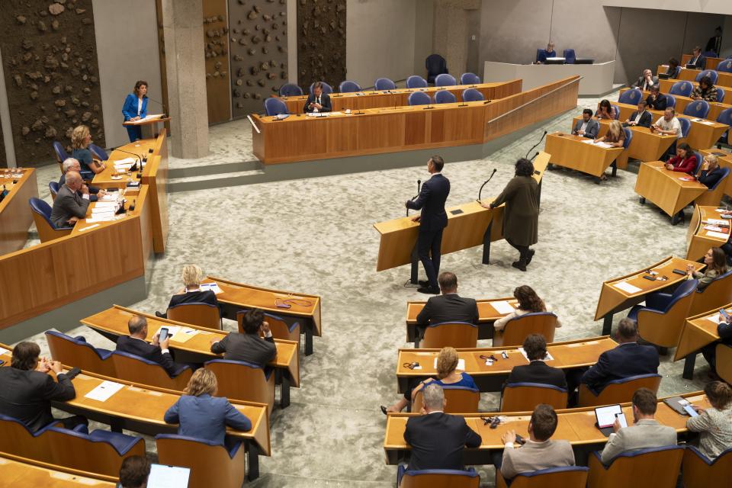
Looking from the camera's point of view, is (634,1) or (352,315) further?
(634,1)

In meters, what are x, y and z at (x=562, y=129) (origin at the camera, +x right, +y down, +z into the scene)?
(4.08, -2.38, 14.88)

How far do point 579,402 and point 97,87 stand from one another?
34.5 feet

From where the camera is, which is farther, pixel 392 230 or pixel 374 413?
pixel 392 230

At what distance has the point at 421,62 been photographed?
21391 millimetres

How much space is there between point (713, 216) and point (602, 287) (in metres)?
2.81

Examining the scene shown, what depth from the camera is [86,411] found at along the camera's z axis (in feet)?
16.6

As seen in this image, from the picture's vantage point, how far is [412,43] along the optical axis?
2128 cm

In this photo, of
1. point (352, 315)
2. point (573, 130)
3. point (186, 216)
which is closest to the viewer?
point (352, 315)

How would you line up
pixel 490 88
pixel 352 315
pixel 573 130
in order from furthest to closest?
pixel 490 88 → pixel 573 130 → pixel 352 315

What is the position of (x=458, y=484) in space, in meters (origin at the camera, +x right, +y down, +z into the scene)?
(0.55, 1.42, 4.23)

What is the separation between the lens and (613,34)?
19.5 metres

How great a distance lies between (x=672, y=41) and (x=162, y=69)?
560 inches

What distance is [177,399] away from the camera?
5.17 m

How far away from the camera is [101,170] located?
955 centimetres

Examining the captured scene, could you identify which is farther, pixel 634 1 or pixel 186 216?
pixel 634 1

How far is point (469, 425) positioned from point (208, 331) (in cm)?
244

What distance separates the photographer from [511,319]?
20.5ft

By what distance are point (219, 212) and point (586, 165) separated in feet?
20.2

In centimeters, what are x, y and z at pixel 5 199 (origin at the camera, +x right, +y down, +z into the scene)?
(-443, -55, 881)

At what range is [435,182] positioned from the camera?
7730 millimetres

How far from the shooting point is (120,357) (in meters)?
5.47

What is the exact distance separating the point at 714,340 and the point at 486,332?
196 cm
